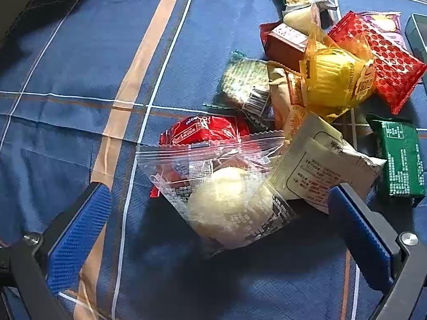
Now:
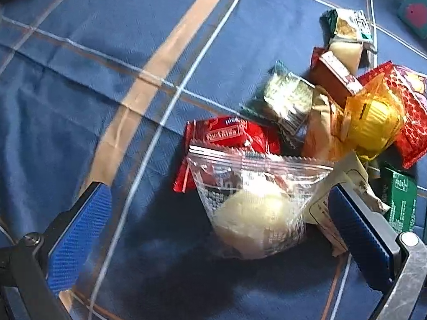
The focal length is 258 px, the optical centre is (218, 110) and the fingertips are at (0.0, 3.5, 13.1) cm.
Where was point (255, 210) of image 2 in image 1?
[213, 196]
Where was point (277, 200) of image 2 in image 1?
[234, 182]
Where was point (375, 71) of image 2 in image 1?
[338, 27]
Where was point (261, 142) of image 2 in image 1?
[229, 132]
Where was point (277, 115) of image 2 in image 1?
[238, 102]
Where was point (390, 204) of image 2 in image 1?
[386, 157]
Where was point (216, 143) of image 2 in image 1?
[180, 144]
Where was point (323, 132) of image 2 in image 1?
[284, 104]
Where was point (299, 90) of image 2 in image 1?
[256, 71]
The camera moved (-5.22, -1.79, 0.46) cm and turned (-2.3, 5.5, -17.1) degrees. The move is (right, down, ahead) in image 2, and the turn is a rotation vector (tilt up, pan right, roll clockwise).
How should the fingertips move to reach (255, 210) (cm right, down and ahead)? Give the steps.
In image 1: (213, 196)
Lens distortion: small
With the camera's turn undone = (213, 196) rotated by (2.3, -5.5, 17.1) degrees = (165, 177)
Disparity in x = 165 − 255 = -90 px
Pixels from centre = 165 − 218 = -53 px
Depth = (focal length × move right − pixels from centre × move ahead) / disparity = (258 × (-5.22) − (-53) × 0.46) / (-90) = (-1346.76 − (-24.38)) / (-90) = -1322.38 / (-90) = 14.7 cm
Right of the camera ≈ 2.3 cm
Down from the camera ≈ 6.1 cm
Offset = (right, down, depth) − fingertips = (2.3, 6.1, 14.7) − (0.0, 3.5, 13.1) = (2.3, 2.6, 1.6) cm
If I closed now, would that point be between the fingertips? no
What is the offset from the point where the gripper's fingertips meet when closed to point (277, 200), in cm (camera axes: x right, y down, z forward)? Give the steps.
In image 1: (234, 182)
Lens distortion: small
With the camera's turn undone = (234, 182) rotated by (2.3, -5.5, 17.1) degrees = (189, 169)
Disparity in x = 189 − 277 = -88 px
Pixels from centre = 189 − 218 = -29 px
Depth = (focal length × move right − pixels from centre × move ahead) / disparity = (258 × (-5.22) − (-29) × 0.46) / (-88) = (-1346.76 − (-13.34)) / (-88) = -1333.42 / (-88) = 15.2 cm
Right of the camera ≈ 3.7 cm
Down from the camera ≈ 5.6 cm
Offset = (right, down, depth) − fingertips = (3.7, 5.6, 15.2) − (0.0, 3.5, 13.1) = (3.7, 2.1, 2.1) cm
If I closed now, would that point be between the fingertips? no
